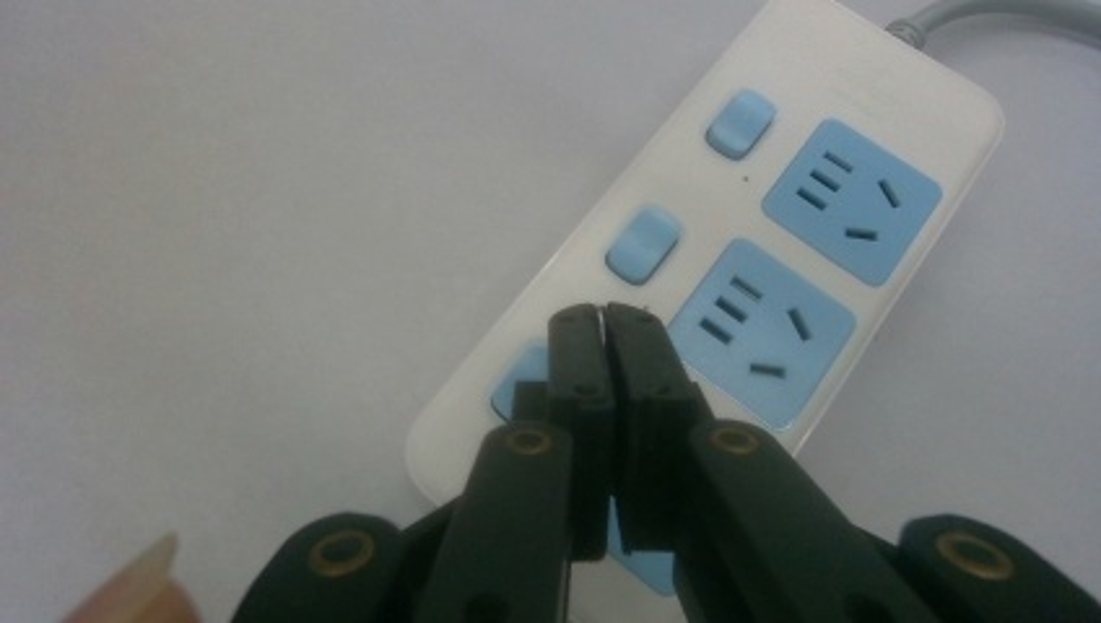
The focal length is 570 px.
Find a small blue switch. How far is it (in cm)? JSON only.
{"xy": [736, 131], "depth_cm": 14.0}
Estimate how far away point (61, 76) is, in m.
0.18
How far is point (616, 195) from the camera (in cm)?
13.8
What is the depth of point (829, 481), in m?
0.15
